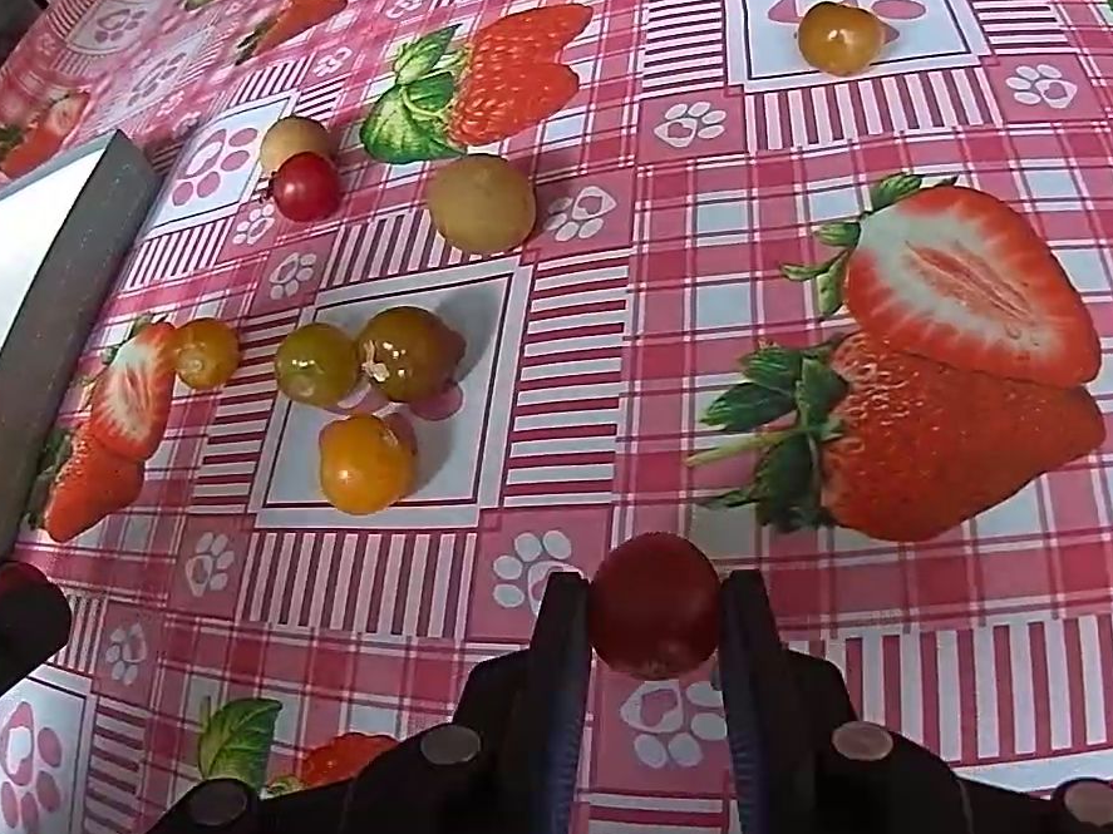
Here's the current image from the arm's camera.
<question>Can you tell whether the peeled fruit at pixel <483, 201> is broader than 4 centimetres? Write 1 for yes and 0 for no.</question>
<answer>0</answer>
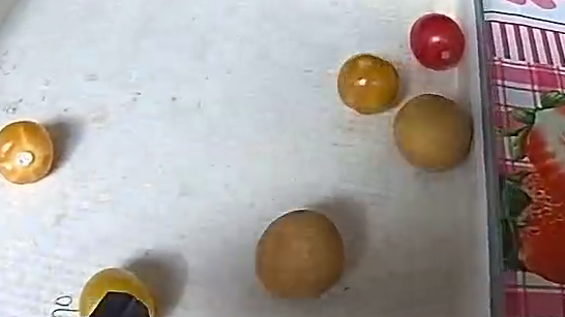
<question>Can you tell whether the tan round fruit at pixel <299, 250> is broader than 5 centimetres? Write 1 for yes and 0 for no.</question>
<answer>0</answer>
